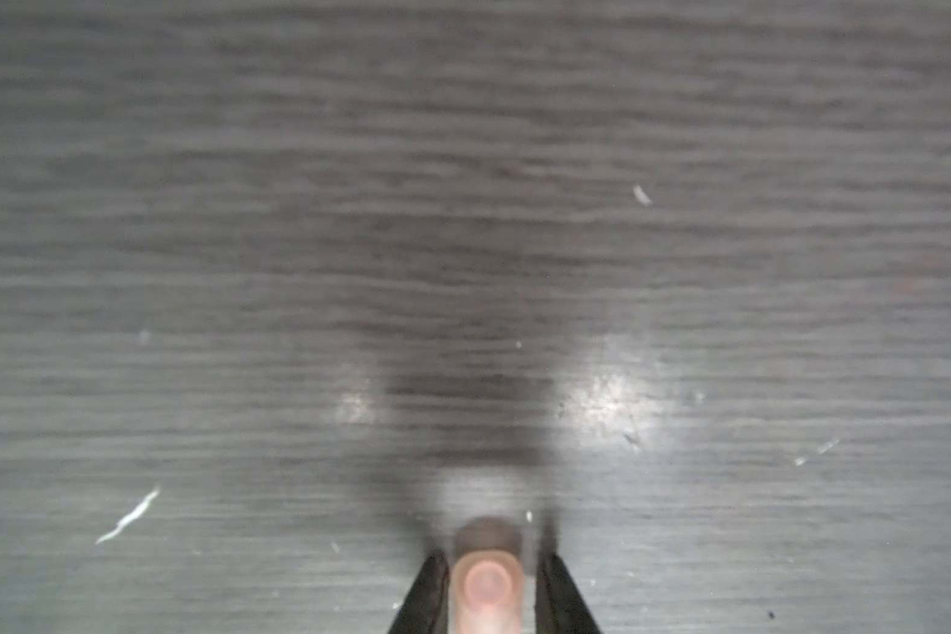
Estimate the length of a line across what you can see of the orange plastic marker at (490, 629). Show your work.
Real size ≈ 1.5 cm
Opposite edges: (455, 629), (521, 629)
Size in the image = 521 − 455 = 66 px
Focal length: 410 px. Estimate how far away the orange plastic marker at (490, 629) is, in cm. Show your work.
Distance = focal length × real size / size in the image = 410 × 1.5 / 66 = 9.3 cm
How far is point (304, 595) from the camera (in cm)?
10.0
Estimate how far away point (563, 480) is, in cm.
8.3
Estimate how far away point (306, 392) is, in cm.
7.1
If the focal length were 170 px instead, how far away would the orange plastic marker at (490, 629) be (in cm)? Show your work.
Distance = focal length × real size / size in the image = 170 × 1.5 / 66 = 3.9 cm
